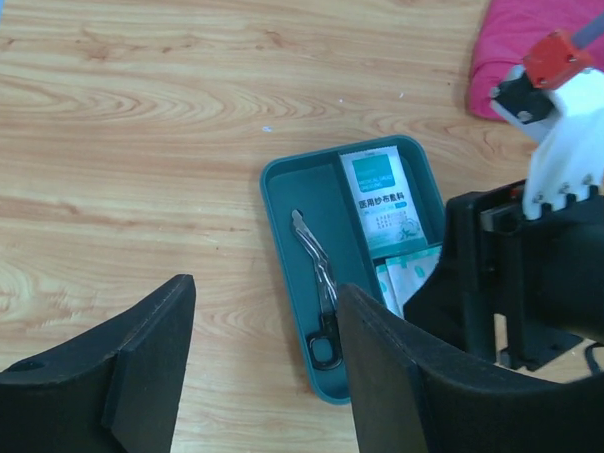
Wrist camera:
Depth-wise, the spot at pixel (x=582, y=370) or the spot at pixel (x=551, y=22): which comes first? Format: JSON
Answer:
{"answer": "spot at pixel (x=582, y=370)"}
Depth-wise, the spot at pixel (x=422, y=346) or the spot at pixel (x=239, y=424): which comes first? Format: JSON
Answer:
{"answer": "spot at pixel (x=422, y=346)"}
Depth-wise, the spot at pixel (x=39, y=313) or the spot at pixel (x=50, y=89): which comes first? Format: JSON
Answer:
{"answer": "spot at pixel (x=39, y=313)"}
